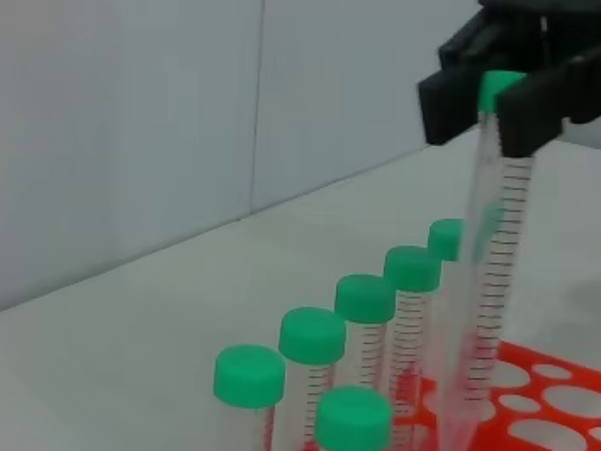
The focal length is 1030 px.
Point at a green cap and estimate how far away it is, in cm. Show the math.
Location: (250, 372)
Edge pixels: (214, 376), (284, 376)
Span in pixels = 284 - 214 = 70 px
True span: about 2.0 cm
Depth = focal length * true span / span in pixels = 1030 * 2.0 / 70 = 29.4 cm
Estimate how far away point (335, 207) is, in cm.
77.1
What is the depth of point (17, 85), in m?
0.56
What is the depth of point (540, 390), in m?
0.43
